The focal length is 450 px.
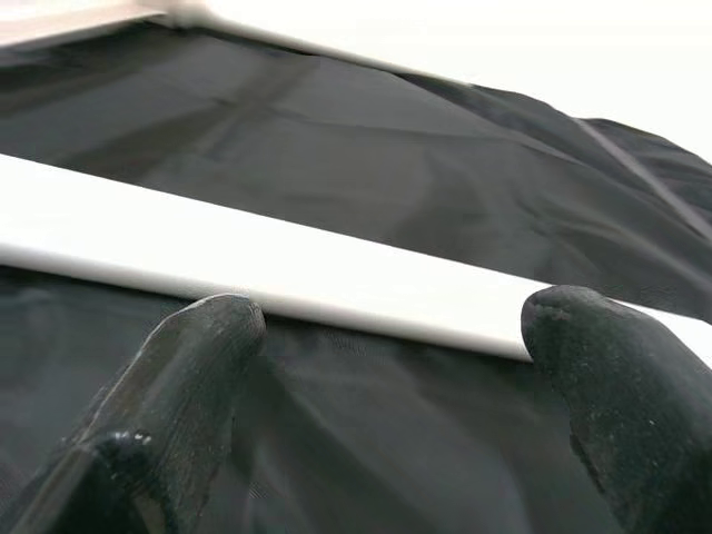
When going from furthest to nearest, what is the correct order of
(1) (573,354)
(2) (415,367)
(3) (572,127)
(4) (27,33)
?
(3) (572,127) → (4) (27,33) → (2) (415,367) → (1) (573,354)

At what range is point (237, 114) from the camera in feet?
1.005

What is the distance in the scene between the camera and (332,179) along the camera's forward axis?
0.799ft

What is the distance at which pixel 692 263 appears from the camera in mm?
251

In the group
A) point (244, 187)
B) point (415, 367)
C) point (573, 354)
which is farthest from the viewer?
point (244, 187)

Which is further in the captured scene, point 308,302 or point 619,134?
point 619,134

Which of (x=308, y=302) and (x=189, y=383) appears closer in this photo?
(x=189, y=383)

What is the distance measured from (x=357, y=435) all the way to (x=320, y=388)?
16 millimetres

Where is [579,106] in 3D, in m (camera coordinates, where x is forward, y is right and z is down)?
(0.563, 0.281, -0.196)

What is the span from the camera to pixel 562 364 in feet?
0.287

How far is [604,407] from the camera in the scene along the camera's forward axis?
73 millimetres

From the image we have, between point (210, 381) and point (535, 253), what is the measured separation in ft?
0.639

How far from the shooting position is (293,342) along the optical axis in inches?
5.26

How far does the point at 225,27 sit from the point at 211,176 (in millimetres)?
373

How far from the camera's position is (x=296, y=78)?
0.423 metres

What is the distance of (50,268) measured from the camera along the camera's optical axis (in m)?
0.129

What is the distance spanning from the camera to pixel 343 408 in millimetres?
117

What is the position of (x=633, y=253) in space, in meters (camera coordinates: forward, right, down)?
(0.242, 0.150, -0.005)

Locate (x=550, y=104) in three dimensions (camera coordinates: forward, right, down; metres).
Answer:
(0.567, 0.246, -0.200)

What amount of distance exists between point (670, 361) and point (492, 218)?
0.193 meters

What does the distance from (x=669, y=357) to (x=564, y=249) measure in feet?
0.599

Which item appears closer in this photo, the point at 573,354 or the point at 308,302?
the point at 573,354

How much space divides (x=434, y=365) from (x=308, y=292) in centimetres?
4.4
